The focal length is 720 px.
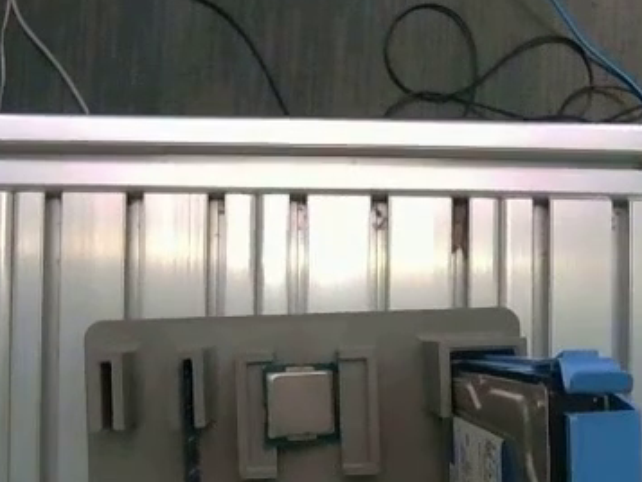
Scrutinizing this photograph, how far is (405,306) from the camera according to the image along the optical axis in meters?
0.35

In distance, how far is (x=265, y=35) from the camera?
125.0cm

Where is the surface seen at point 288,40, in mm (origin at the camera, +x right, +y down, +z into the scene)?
(-55, -335, 1250)

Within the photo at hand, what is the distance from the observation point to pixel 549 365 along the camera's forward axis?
0.20 metres

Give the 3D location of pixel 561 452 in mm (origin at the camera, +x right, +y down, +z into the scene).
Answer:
(65, 57, 187)

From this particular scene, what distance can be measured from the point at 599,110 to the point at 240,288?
3.488ft

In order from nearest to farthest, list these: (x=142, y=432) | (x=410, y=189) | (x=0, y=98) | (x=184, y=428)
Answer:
(x=184, y=428) < (x=142, y=432) < (x=410, y=189) < (x=0, y=98)

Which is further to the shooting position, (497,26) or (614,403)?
(497,26)

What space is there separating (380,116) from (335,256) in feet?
3.01

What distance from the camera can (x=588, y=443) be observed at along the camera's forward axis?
0.18 meters

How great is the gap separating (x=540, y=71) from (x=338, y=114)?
1.152 feet

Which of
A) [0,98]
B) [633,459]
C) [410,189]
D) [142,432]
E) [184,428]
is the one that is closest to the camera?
[633,459]

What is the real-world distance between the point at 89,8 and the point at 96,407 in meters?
1.09

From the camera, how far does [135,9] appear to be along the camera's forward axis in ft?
4.10

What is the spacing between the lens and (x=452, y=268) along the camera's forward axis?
35.4 centimetres

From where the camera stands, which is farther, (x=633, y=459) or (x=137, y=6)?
(x=137, y=6)

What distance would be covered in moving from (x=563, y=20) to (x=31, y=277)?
3.747 ft

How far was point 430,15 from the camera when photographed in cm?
126.1

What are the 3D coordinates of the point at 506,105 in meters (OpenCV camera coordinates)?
(0.314, -0.227, 1.245)

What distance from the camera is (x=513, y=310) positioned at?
350 mm

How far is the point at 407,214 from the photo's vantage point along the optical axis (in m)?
0.36

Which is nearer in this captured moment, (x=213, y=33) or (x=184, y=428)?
(x=184, y=428)

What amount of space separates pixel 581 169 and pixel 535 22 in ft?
3.25
